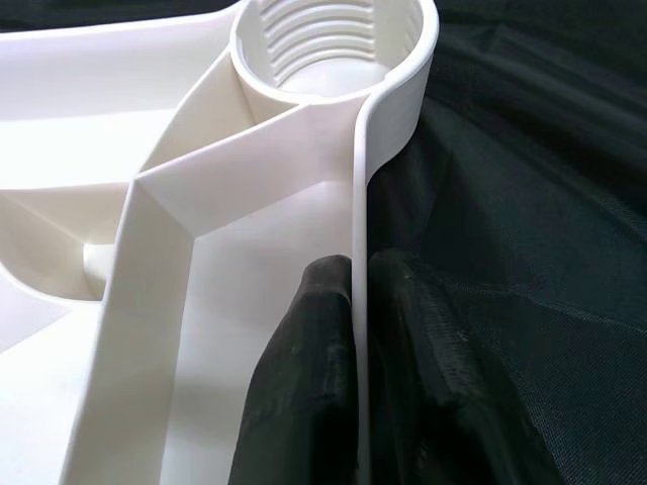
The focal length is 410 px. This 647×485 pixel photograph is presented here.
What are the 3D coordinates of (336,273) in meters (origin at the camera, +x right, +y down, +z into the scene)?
(0.002, 0.006, 0.078)

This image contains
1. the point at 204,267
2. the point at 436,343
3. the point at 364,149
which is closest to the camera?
the point at 436,343

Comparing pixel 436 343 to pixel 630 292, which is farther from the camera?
pixel 630 292

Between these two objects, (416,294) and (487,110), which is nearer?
(416,294)

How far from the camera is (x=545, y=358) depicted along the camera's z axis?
0.329 ft

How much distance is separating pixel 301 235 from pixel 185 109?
6.0 cm

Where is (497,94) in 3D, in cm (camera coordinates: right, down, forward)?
(5.8, -5.1, 14.0)

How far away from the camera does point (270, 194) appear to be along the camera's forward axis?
13.4 centimetres

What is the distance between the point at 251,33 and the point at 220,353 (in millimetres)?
107

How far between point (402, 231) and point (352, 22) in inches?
2.95

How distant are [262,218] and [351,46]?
72 millimetres

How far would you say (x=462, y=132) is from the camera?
13.6 cm

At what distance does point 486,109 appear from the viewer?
0.138 m

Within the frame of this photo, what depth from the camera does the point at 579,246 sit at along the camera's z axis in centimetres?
11.2

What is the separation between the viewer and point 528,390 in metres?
0.098

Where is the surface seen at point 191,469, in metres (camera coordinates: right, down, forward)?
(-0.035, 0.059, 0.104)

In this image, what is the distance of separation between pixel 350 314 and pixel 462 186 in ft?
0.244

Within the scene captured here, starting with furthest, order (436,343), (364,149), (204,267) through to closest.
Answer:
(204,267)
(364,149)
(436,343)

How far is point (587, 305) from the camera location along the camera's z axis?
0.341 ft

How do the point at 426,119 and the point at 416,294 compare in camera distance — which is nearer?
the point at 416,294

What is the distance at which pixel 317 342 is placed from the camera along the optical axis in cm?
6.4

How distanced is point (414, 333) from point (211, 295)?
8.6 cm

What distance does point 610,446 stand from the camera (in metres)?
0.089
